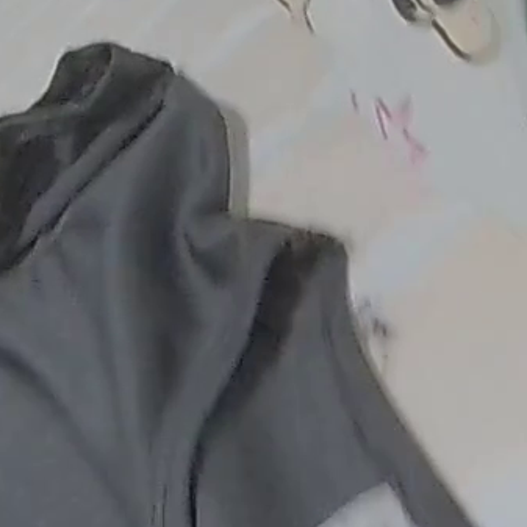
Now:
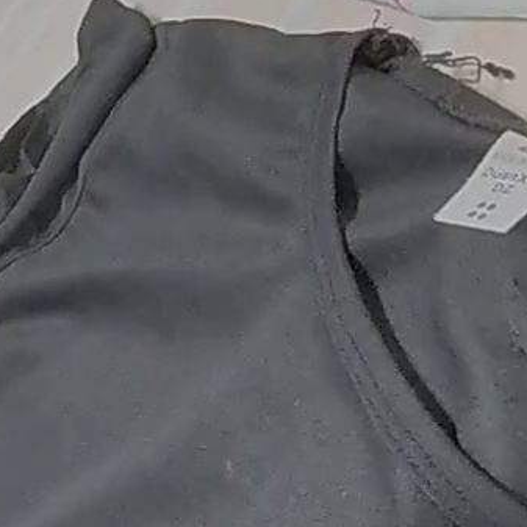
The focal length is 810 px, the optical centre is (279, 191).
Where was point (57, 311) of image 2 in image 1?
[0, 365]
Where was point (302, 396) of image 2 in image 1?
out of view
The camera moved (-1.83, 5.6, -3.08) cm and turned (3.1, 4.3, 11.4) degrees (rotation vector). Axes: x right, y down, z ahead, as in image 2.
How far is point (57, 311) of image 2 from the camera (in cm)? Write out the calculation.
Same point in image 1: (0, 365)
Lens distortion: too large to triangulate
Depth ≈ 31.3 cm
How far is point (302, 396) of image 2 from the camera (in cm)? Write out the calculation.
Same point in image 1: out of view, so can't triangulate
Depth ≈ 20.4 cm
